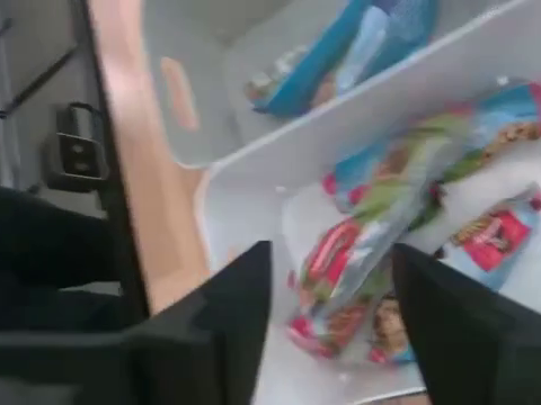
Answer this for the image: the spot at pixel (91, 65) closer to the camera than the spot at pixel (225, 339)? No
Quick one: depth of the spot at pixel (330, 86)? Reply in plain English. From where the picture was taken, the spot at pixel (330, 86) is about 225mm away.
How far is the spot at pixel (260, 302) from me, looking through this camera? Reply in plain English. The spot at pixel (260, 302) is at a depth of 89mm.
